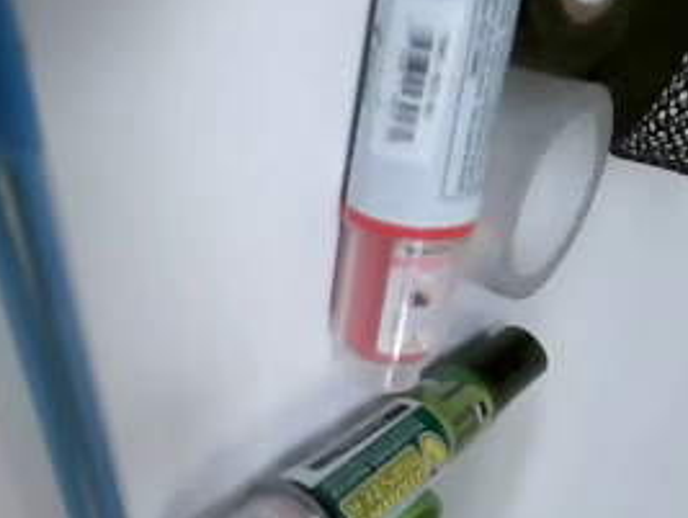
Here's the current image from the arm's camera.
**Estimate, in the real 3D scene, the distance from the black-capped marker located at (359,493) to the surface at (68,181). Measure in mm. Tell me briefly.**
Straight line: 88 mm.

